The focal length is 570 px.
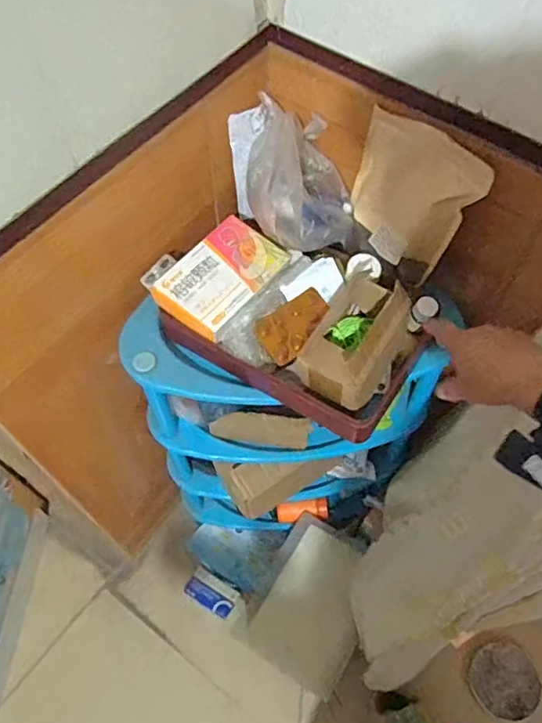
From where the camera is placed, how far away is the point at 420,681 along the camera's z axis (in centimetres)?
114.4

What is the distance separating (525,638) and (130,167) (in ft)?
3.766

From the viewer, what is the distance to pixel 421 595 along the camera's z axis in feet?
3.078

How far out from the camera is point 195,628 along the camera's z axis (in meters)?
1.205

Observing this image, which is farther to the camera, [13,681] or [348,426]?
[13,681]

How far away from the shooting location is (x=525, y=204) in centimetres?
67.0

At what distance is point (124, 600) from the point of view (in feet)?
4.011

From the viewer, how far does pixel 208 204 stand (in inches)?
32.11

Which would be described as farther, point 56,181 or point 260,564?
point 260,564

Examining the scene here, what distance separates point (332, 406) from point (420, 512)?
1.193 feet

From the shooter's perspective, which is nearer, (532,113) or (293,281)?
(293,281)

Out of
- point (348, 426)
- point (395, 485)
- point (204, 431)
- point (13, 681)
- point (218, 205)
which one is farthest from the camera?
point (13, 681)

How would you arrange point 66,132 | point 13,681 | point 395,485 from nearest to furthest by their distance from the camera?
point 66,132, point 395,485, point 13,681

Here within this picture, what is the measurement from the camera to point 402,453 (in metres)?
1.043

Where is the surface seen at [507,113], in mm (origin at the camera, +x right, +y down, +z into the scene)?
(421, -439, 1009)

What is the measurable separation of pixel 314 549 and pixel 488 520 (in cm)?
45.0

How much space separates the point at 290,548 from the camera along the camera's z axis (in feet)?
3.922

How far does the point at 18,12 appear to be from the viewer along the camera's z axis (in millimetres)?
512

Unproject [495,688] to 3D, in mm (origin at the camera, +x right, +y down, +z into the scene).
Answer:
(458, 668, 1135)

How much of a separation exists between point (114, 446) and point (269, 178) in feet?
1.974

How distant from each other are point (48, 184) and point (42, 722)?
1083 millimetres

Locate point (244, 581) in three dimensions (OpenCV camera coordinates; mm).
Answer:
(-57, 487, 1260)

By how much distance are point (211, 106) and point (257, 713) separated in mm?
1097
